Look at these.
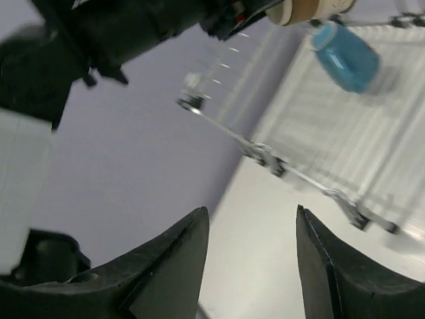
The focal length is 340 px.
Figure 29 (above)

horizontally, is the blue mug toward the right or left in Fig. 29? Right
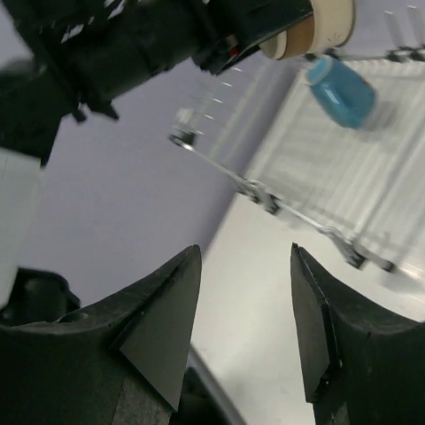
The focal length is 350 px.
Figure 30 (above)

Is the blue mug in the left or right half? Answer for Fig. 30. Right
